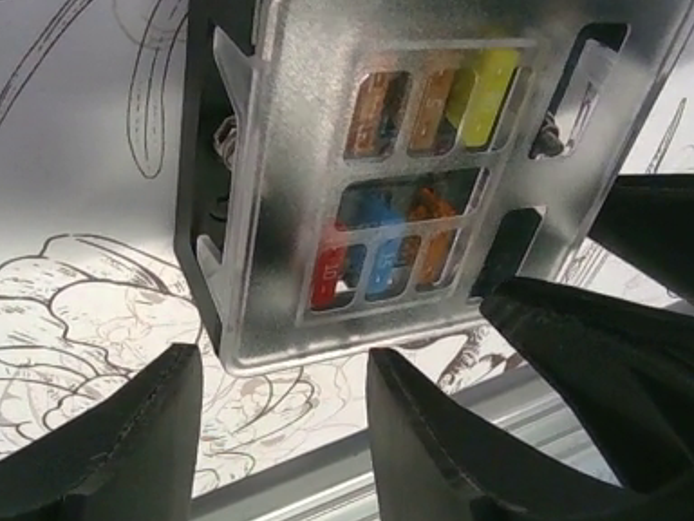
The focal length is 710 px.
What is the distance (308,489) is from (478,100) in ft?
0.64

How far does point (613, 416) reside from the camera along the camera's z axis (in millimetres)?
152

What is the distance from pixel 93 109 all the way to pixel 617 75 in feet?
0.33

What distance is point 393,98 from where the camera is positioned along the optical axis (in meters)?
0.12

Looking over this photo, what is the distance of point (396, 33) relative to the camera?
0.11 meters

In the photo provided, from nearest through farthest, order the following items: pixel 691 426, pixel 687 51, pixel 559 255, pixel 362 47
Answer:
1. pixel 362 47
2. pixel 691 426
3. pixel 559 255
4. pixel 687 51

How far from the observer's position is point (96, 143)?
0.14 m

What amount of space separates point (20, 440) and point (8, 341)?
0.129 feet

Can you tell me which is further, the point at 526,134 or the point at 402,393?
the point at 526,134

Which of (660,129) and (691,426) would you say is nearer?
(691,426)

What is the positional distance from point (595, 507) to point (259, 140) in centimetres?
7.1

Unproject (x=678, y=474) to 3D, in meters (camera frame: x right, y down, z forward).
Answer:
(0.066, 0.043, 0.146)

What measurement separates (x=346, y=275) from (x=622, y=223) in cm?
7.3

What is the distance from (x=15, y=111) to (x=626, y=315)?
0.12 meters

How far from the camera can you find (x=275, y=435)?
24.0 centimetres

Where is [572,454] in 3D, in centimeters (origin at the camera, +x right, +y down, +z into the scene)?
(11.2, 9.7, 36.2)

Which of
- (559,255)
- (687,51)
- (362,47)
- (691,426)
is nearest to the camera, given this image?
(362,47)

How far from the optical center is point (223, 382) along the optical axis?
208mm

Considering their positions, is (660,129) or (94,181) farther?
(660,129)

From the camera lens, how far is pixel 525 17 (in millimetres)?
120

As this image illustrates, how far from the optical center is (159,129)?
0.471 feet

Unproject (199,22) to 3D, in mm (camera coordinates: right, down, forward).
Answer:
(-26, -42, 125)

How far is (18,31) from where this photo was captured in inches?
4.68
